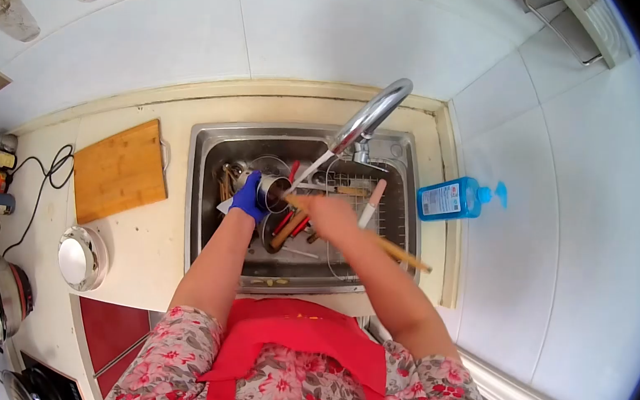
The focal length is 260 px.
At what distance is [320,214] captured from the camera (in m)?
0.433

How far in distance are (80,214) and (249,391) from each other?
0.715 meters

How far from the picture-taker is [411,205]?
2.229ft

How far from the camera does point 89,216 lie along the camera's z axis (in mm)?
506

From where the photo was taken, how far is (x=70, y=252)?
0.407m

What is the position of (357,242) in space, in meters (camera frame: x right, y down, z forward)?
(0.059, 0.066, 0.394)

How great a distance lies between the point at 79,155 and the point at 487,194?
3.593ft

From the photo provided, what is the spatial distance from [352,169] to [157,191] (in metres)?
0.541

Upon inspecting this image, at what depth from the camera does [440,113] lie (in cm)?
71.0

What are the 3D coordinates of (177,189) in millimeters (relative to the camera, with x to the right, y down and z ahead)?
(-352, -29, 566)

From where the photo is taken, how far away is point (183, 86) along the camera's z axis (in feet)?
1.821

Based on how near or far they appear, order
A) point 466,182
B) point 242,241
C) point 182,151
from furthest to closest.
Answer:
point 182,151
point 466,182
point 242,241

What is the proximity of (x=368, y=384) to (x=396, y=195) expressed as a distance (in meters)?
0.569

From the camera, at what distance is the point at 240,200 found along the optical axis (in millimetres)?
491

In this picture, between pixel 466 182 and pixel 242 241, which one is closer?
pixel 242 241

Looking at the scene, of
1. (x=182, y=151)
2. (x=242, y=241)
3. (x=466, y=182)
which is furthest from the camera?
(x=182, y=151)

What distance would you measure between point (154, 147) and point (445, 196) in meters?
0.743

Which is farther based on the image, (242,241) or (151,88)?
(151,88)

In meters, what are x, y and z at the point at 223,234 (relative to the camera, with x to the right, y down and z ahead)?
(-0.165, 0.058, 0.412)

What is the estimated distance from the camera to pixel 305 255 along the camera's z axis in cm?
79.8

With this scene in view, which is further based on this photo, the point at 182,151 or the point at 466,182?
the point at 182,151

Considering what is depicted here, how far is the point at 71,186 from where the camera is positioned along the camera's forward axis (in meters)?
0.496

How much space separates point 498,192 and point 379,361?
40.6 cm
